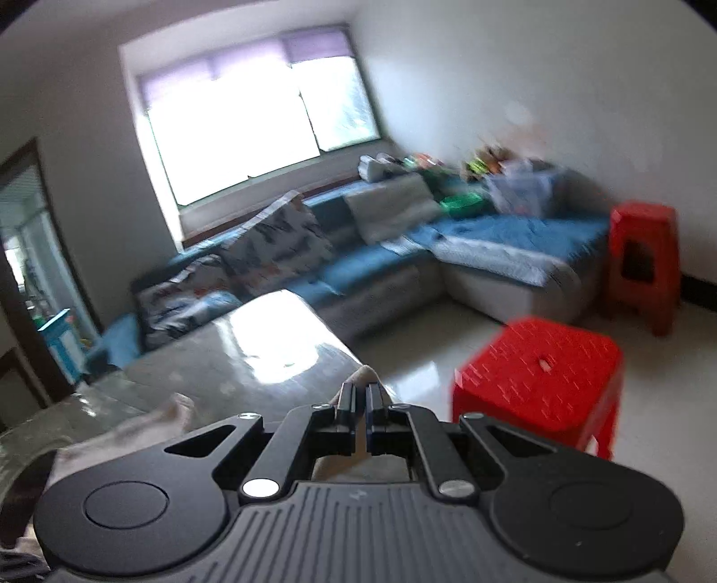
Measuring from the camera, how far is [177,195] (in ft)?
8.214

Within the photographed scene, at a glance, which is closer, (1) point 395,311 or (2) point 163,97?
(1) point 395,311

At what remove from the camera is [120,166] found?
64.41 inches

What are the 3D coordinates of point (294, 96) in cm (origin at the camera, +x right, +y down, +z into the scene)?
(-60.5, -200.0, 258.0)

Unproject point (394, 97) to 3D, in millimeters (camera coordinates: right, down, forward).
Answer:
(314, -1924, 2542)

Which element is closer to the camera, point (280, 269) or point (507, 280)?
point (507, 280)

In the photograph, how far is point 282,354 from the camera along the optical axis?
1.468 feet

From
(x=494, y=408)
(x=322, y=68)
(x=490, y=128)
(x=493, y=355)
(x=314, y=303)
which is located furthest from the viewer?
(x=322, y=68)

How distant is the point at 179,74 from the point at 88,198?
4.683 ft

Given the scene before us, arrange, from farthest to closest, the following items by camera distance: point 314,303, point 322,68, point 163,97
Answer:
point 322,68 → point 163,97 → point 314,303

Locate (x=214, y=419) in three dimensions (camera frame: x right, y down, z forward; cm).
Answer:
(-17.2, 12.8, 35.3)

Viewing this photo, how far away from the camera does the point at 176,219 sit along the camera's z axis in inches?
89.47

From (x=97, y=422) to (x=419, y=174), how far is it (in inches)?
96.78

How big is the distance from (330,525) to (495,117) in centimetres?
229.6

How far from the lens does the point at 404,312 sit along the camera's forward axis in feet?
5.907

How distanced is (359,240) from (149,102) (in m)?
2.305

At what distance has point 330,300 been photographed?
163.2 centimetres

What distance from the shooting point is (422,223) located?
6.850 ft

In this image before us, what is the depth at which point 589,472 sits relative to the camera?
5.3 cm

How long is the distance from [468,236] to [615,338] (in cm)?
90.6

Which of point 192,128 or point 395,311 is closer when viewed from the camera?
point 395,311

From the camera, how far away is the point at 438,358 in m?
1.449

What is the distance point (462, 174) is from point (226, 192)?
1.920m
